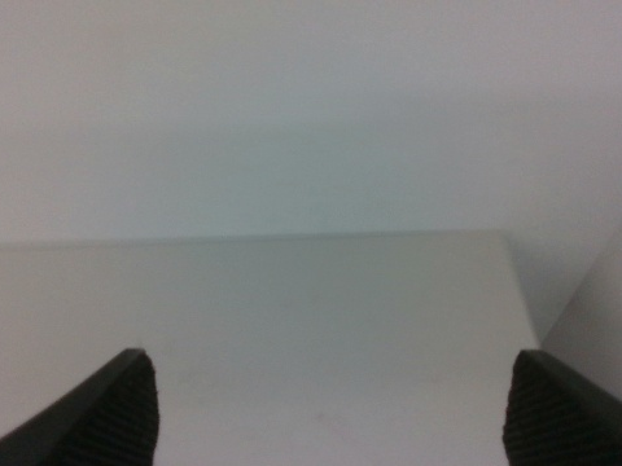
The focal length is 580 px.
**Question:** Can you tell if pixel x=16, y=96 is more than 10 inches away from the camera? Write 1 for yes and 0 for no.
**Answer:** 1

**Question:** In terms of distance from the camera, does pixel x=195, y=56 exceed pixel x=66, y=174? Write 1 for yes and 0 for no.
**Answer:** 0

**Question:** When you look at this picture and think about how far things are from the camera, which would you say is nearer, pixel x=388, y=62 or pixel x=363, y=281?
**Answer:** pixel x=388, y=62

